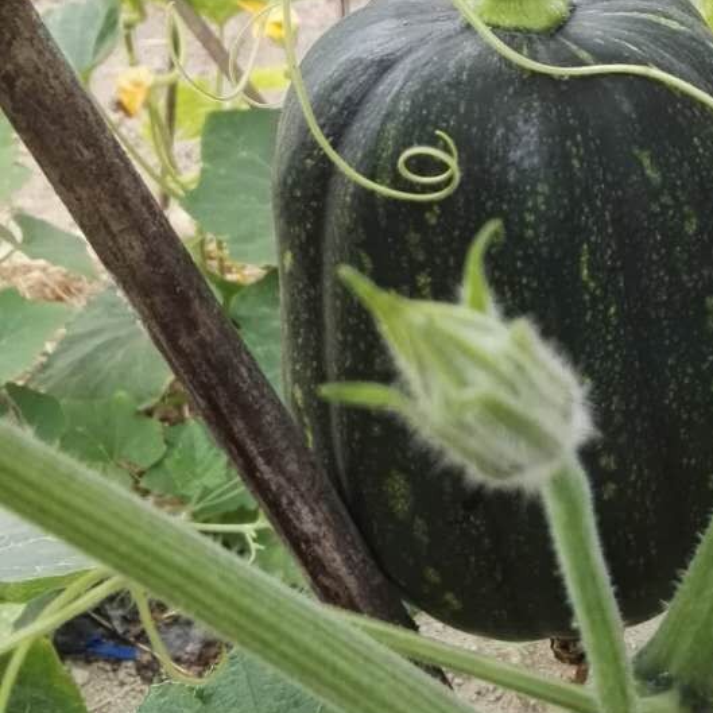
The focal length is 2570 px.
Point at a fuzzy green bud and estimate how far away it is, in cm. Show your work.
Location: (475, 380)
Opposite edges: (340, 268), (573, 462)
Size in the image = √((573 − 340)² + (462 − 268)²) = 303 px
True size ≈ 5.8 cm
Depth = focal length × true size ÷ size in the image = 2570 × 5.8 ÷ 303 = 49.2 cm
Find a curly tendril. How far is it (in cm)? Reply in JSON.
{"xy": [613, 70], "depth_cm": 77.0}
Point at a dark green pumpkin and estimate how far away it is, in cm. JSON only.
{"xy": [572, 256], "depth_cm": 77.3}
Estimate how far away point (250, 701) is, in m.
0.75
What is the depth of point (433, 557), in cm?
80.1
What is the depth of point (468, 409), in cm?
49.0
